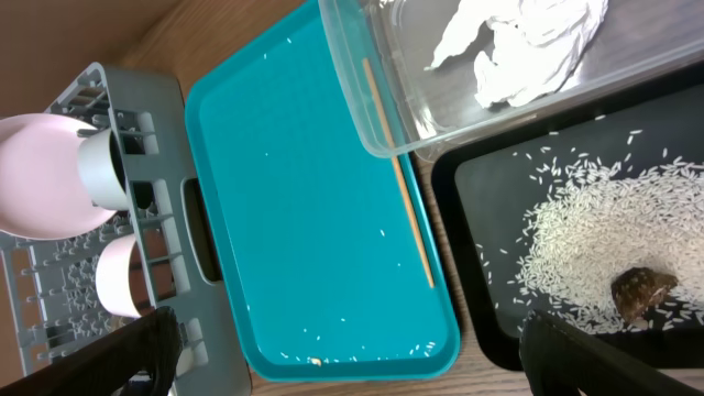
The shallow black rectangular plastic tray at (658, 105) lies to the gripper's right.
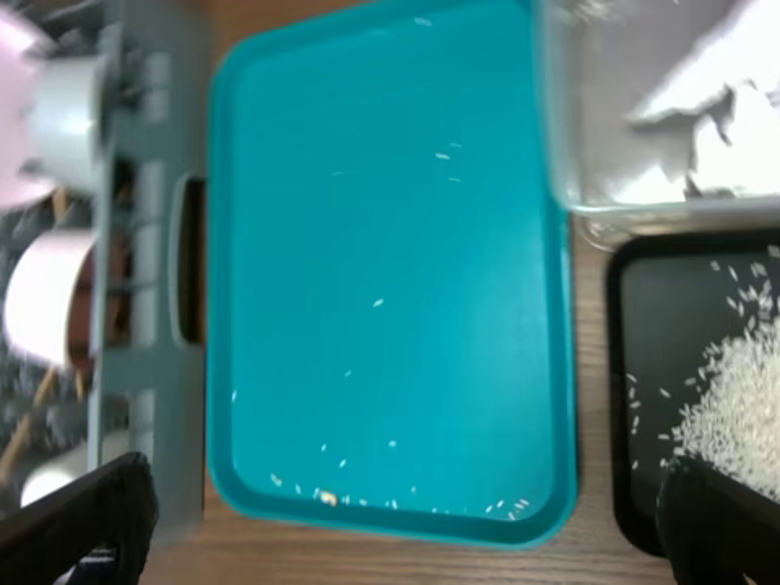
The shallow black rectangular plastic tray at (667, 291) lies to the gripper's right.
